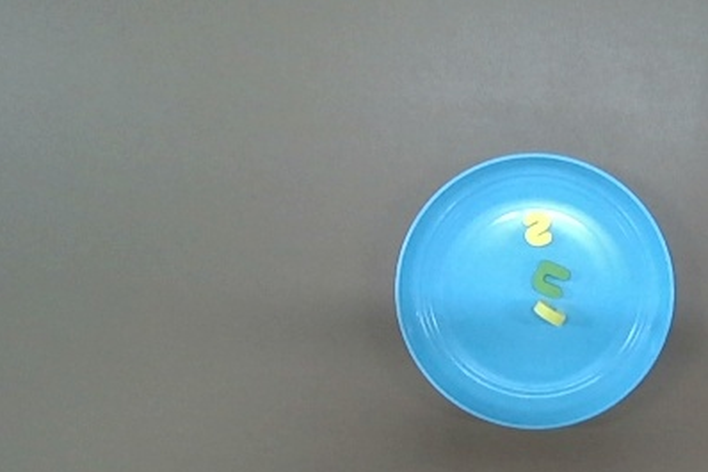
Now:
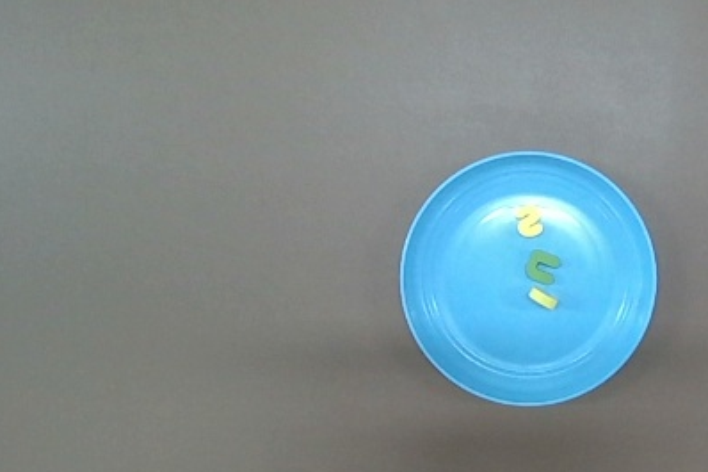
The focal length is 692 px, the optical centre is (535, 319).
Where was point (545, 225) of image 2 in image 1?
[555, 234]
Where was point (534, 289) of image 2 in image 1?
[540, 303]
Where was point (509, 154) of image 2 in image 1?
[519, 155]
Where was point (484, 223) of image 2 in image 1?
[489, 229]
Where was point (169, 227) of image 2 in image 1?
[152, 220]
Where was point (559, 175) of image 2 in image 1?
[572, 180]
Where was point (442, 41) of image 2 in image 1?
[450, 29]
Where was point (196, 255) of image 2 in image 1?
[179, 251]
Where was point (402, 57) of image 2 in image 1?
[407, 45]
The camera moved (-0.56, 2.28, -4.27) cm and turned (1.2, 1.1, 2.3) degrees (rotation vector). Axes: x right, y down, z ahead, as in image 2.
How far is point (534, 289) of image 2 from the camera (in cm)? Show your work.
Match in image 1: (540, 303)
Lens distortion: small
Without the rotation = (540, 303) rotated by (-1.2, -1.1, -2.3) degrees = (526, 318)
Shift in y = 318 - 289 = 29 px
Pixels from centre = 318 - 319 = -1 px
Depth = (focal length * move down - pixels from centre * move ahead) / shift = (692 * 2.28 - (-1) * (-4.27)) / 29 = (1577.76 - 4.27) / 29 = 1573.49 / 29 = 54.3 cm
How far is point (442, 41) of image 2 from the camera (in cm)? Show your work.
Match in image 1: (450, 29)
Lens distortion: small
Without the rotation = (450, 29) rotated by (-1.2, -1.1, -2.3) degrees = (426, 49)
Shift in x = 426 - 442 = -16 px
Pixels from centre = 426 - 535 = -109 px
Depth = (focal length * move right - pixels from centre * move ahead) / shift = (692 * (-0.56) - (-109) * (-4.27)) / (-16) = (-387.52 - 465.43) / (-16) = -852.95 / (-16) = 53.3 cm
